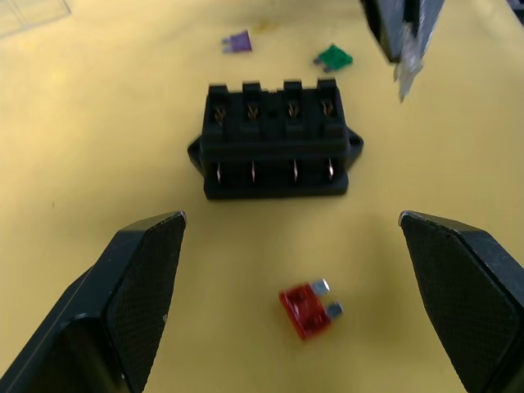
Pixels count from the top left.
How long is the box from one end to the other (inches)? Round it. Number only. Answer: 3
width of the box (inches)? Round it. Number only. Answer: 2
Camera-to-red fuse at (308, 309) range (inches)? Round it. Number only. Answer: 4
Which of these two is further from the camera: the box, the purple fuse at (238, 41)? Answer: purple fuse
